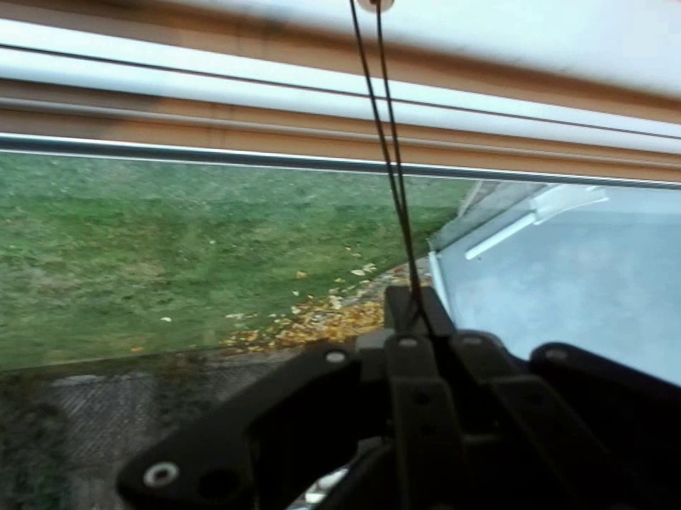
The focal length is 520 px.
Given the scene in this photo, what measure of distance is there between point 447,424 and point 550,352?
0.144 feet

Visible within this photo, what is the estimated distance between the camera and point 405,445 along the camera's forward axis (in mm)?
85

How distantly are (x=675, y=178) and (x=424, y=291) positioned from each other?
0.596 meters

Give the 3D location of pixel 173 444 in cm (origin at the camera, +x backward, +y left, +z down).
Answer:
(-9.1, 3.0, 3.4)

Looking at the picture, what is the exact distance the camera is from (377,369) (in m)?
0.125

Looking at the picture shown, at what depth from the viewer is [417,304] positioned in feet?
0.496

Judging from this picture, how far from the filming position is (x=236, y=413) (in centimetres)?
9.9

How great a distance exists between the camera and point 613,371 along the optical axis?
115 millimetres

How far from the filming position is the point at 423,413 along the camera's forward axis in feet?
0.308

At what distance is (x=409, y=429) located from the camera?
0.293 ft

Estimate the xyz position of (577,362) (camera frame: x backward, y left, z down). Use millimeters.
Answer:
(-119, -53, 24)

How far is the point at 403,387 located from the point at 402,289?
2.54 inches

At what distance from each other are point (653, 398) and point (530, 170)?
1.420ft

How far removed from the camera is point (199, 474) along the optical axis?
8.4 cm

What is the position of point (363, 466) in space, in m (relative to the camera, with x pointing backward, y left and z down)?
(-0.091, -0.004, 0.037)

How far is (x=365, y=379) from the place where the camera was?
0.400ft

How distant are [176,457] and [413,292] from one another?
90 mm
